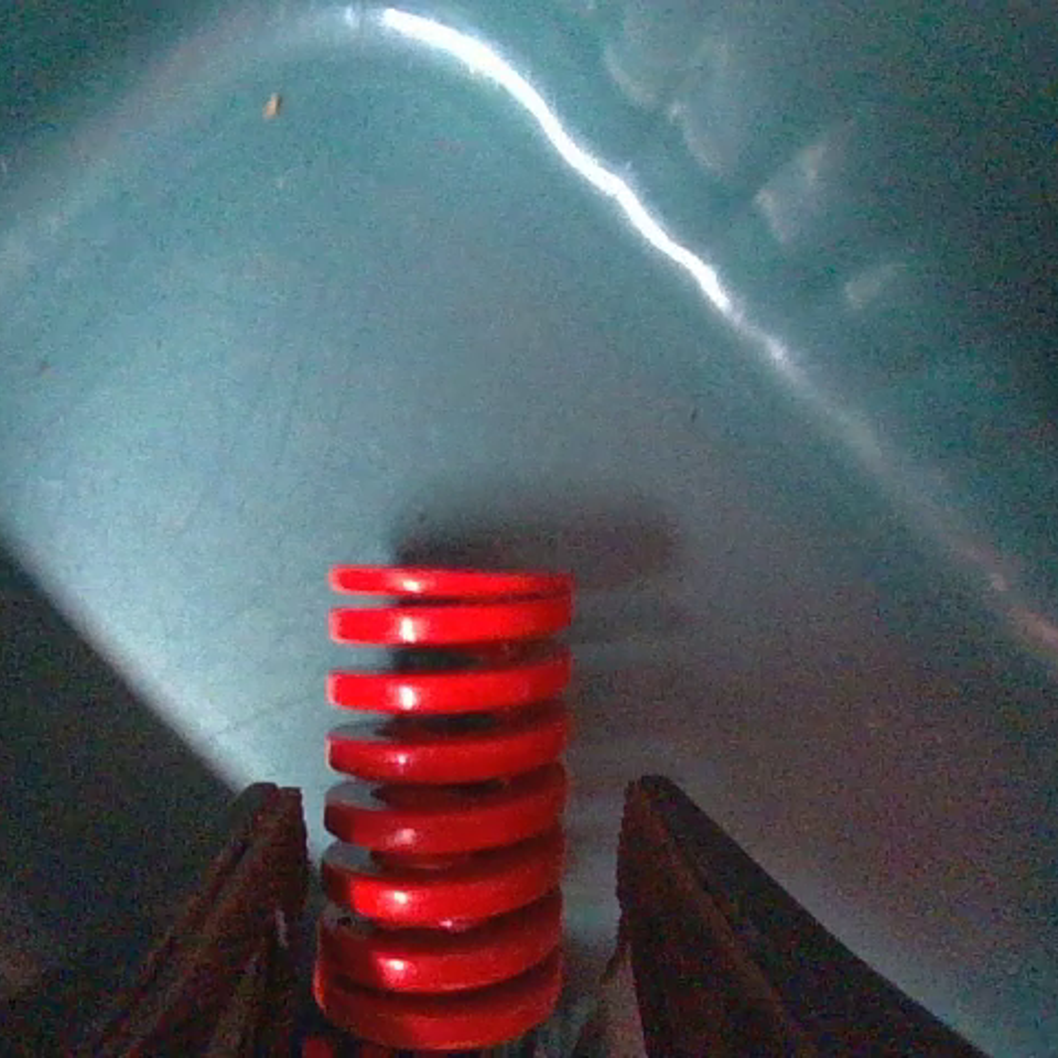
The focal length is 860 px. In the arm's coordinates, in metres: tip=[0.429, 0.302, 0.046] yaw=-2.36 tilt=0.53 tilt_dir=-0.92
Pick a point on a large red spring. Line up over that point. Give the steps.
Large red spring: at (444, 794)
Where the gripper would land: (466, 820)
Gap right in the image ≈ -0.002 m
Gap up in the image ≈ 0.004 m
Image right, in the arm's axes = (cos(yaw), sin(yaw)) = (cos(-2.36), sin(-2.36)) = (-0.710, -0.704)
Image up, in the arm's axes = (-sin(yaw), cos(yaw)) = (0.704, -0.710)
Move = gap right × image right + gap up × image up = -0.002 × (-0.710, -0.704) + 0.004 × (0.704, -0.710) = (0.004, -0.001) m
Goal = tip + move = (0.429, 0.302) + (0.004, -0.001) = (0.433, 0.301) m
Distance to move = √(0.004² + (-0.001)²) = 0.004 m
Already lined up (within 0.02 m)? 0.004 < 0.02, so yes
